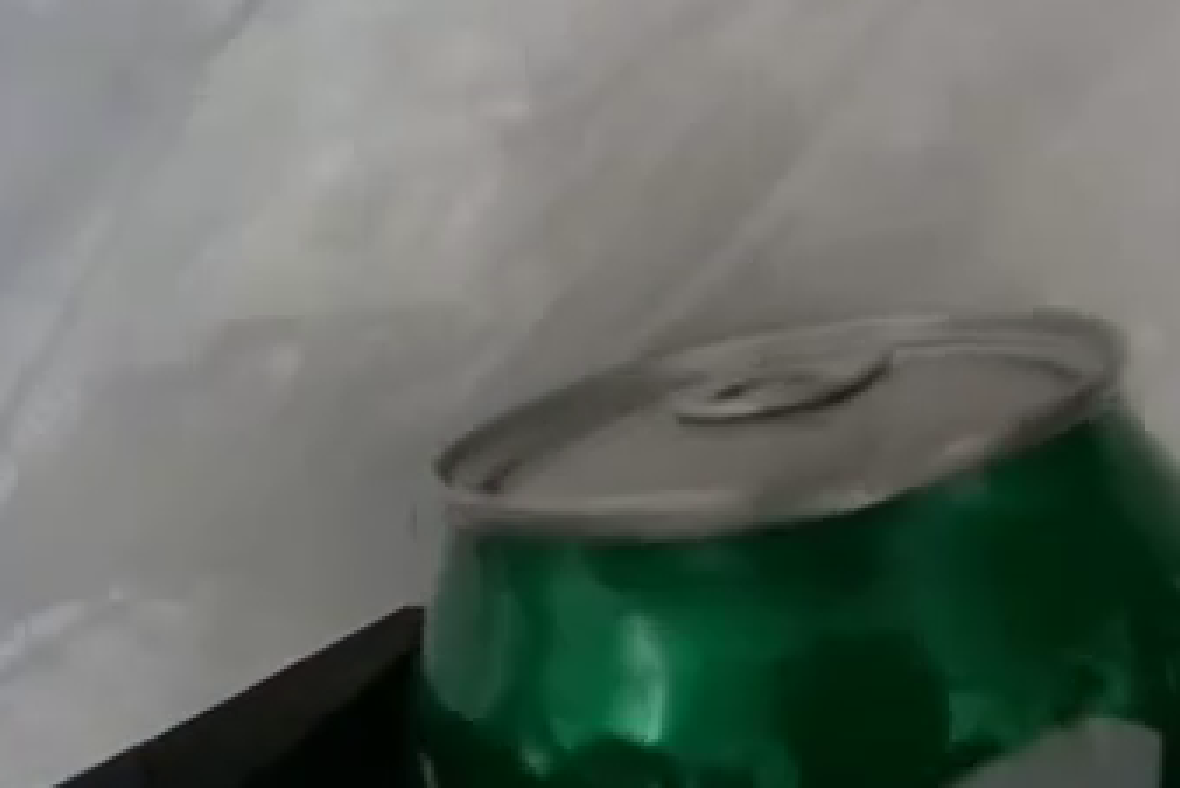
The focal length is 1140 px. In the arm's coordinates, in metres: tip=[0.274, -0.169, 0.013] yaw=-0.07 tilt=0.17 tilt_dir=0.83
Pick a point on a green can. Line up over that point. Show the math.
Green can: pixel (856, 730)
Spot straight below the gripper: (811, 652)
Gap right in the picture ≈ -0.005 m (measured parallel to the ground, though from here the point appears right of the landing spot)
Gap up in the picture ≈ 0.010 m (measured parallel to the ground, though from here the point appears below the landing spot)
Picture right, in the arm's axes = (cos(yaw), sin(yaw)) = (cos(-0.07), sin(-0.07)) = (0.998, -0.070)
Picture up, in the arm's axes = (-sin(yaw), cos(yaw)) = (0.070, 0.998)
Move = gap right × picture right + gap up × picture up = -0.005 × (0.998, -0.070) + 0.010 × (0.070, 0.998) = (-0.004, 0.010) m
Target = tip + move = (0.274, -0.169) + (-0.004, 0.010) = (0.270, -0.159) m
Length of the move = √((-0.004)² + 0.010²) = 0.011 m
Lined up before the move (within 0.02 m)? 0.011 < 0.02, so yes
